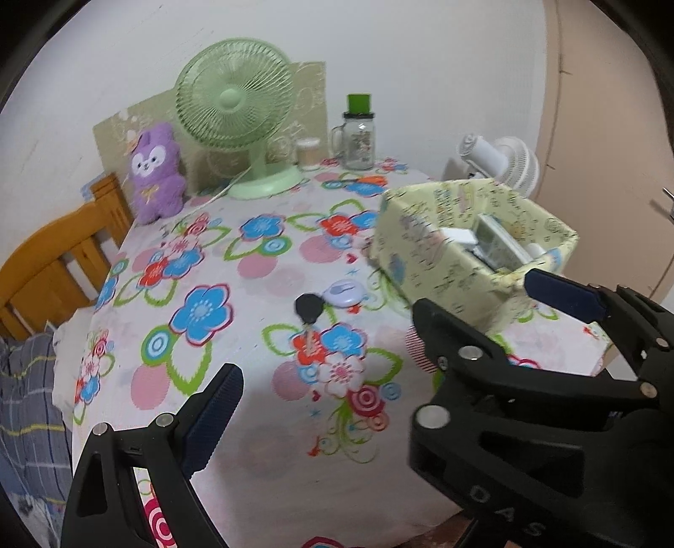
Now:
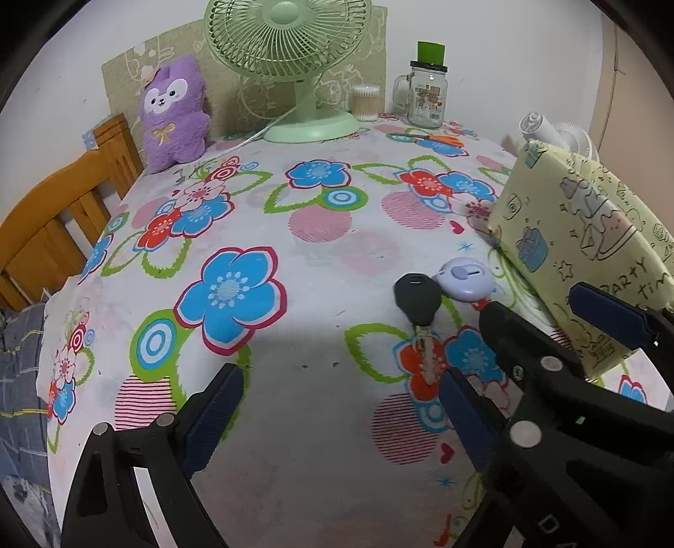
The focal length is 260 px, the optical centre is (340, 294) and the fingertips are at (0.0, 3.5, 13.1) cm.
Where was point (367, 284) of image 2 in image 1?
[279, 301]
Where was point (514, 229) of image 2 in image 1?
[385, 256]
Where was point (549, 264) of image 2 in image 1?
[408, 277]
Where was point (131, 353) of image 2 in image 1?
[142, 352]
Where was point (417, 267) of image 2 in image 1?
[313, 288]
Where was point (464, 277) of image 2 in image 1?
[338, 292]
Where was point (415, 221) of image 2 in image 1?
[321, 257]
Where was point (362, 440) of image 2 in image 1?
[267, 386]
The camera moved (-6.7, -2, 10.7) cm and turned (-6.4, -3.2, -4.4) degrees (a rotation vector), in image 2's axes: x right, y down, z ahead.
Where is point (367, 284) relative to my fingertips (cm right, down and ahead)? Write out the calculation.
Match in image 1: (279, 301)
Lens distortion: small
Without the rotation = (279, 301) rotated by (6.4, 3.2, 4.4) degrees = (295, 268)
Shift in x = 295 - 367 = -72 px
Pixels from centre = 295 - 340 = -45 px
Depth = (focal length * move right - pixels from centre * move ahead) / shift = (260 * (-6.7) - (-45) * 10.7) / (-72) = (-1742 - (-481.5)) / (-72) = -1260.5 / (-72) = 17.5 cm
Right of the camera = (x - centre x) * depth / focal length = (367 - 340) * 17.5 / 260 = 1.8 cm
Down from the camera = (y - centre y) * depth / focal length = (284 - 294) * 17.5 / 260 = -0.7 cm
From the fingertips = (right, down, depth) - fingertips = (1.8, -0.7, 17.5) - (0.0, 3.5, 13.1) = (1.8, -4.2, 4.4) cm
Between the fingers? no
